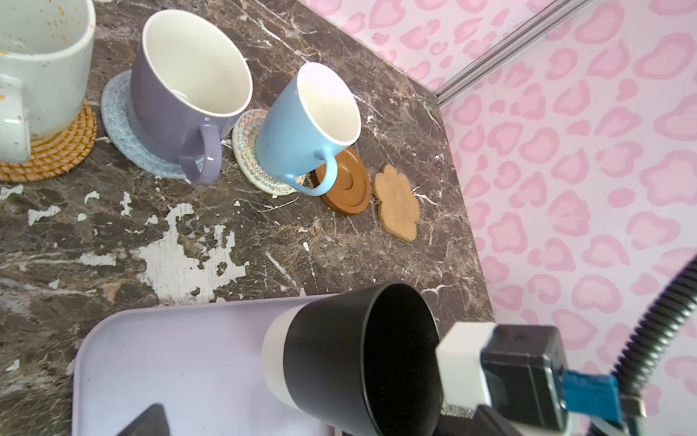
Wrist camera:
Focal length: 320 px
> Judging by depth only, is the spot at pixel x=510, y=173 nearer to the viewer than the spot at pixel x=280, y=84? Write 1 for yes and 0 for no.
0
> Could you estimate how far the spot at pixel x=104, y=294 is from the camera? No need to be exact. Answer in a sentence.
Looking through the camera, the spot at pixel x=104, y=294 is about 22 cm away.
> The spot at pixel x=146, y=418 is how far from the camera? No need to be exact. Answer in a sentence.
From the lens, the spot at pixel x=146, y=418 is about 8 cm away.
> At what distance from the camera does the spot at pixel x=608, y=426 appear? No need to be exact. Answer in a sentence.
The camera sees the spot at pixel x=608, y=426 at a depth of 13 cm.
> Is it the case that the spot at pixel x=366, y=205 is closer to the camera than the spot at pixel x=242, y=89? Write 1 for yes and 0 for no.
0
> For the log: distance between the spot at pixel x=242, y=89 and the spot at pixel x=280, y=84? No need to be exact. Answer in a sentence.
Measured in 3D, the distance from the spot at pixel x=242, y=89 to the spot at pixel x=280, y=84 is 18 cm.
